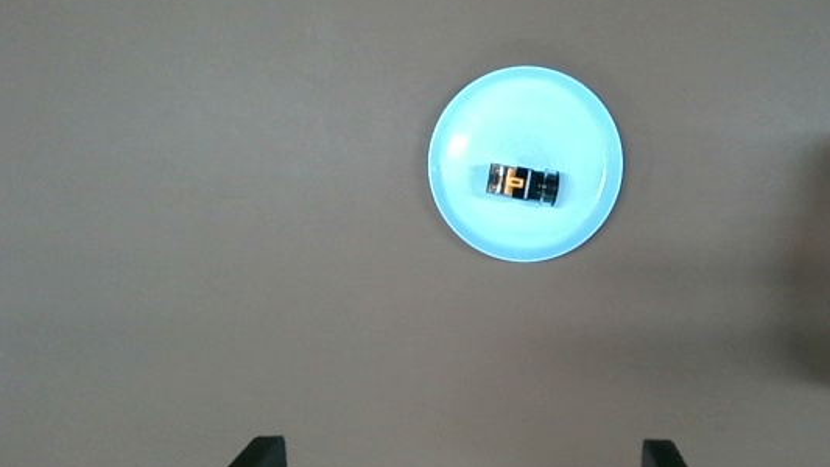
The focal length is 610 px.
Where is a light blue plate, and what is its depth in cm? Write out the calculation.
Pixel: (533, 117)
Opposite edges: (429, 164), (622, 164)
Size in the image = 622 - 429 = 193 px
Actual size ≈ 18.6 cm
Depth = focal length · actual size / size in the image = 610 · 18.6 / 193 = 58.8 cm
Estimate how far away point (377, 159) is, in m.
0.598
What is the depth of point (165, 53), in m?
0.591
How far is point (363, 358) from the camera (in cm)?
61.8
